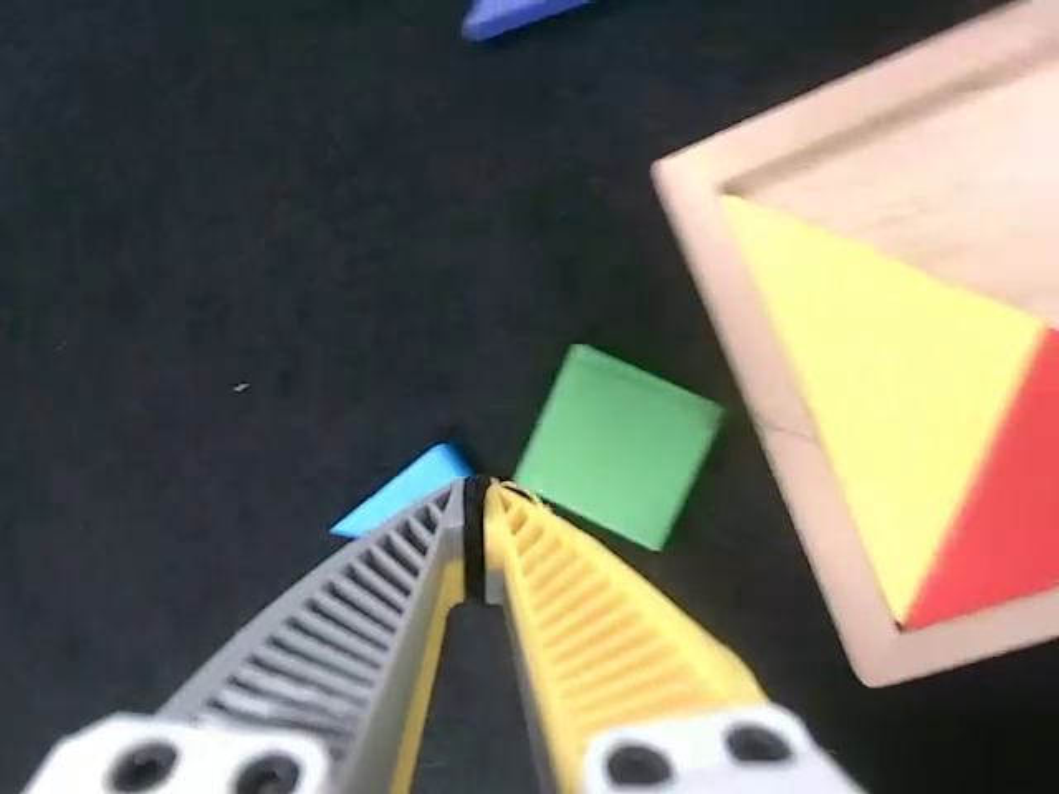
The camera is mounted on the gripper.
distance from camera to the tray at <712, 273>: 16.4 centimeters
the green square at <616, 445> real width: 3.6 centimeters
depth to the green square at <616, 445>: 16.5 centimeters
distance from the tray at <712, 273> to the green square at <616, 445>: 4.3 centimeters
